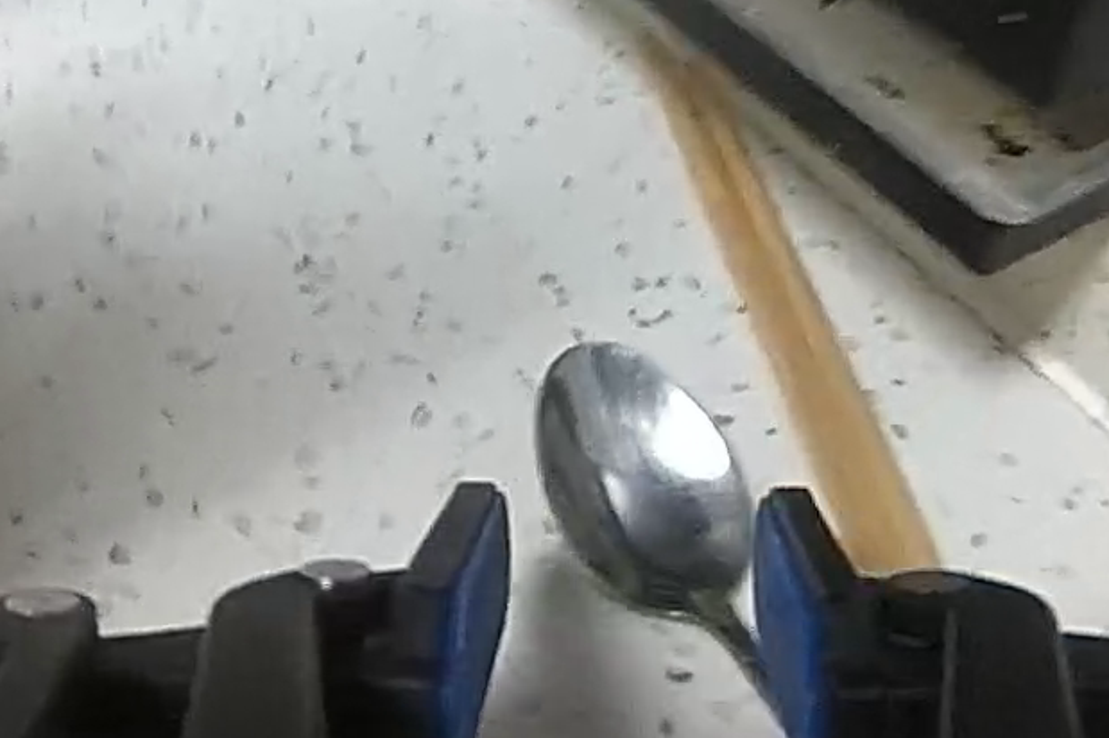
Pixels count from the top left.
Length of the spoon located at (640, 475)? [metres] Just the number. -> 0.053
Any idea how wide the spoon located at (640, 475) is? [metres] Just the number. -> 0.027
